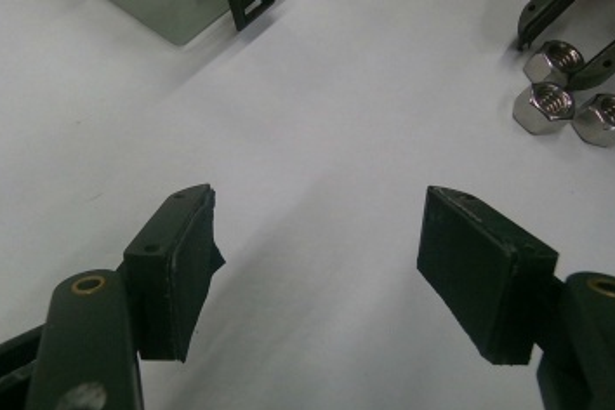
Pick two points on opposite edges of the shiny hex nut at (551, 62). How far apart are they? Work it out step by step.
Physical size ≈ 1.9 cm
Edge pixels: (538, 50), (568, 79)
Size in the image = √((568 - 538)² + (79 - 50)²) = 42 px
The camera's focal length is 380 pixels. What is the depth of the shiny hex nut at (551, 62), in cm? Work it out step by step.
Distance = focal length × physical size / size in the image = 380 × 1.9 / 42 = 17.2 cm
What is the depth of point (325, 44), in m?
0.181
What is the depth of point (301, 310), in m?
0.132
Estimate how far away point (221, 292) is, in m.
0.131
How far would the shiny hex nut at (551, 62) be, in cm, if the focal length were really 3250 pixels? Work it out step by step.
Distance = focal length × physical size / size in the image = 3250 × 1.9 / 42 = 147.0 cm
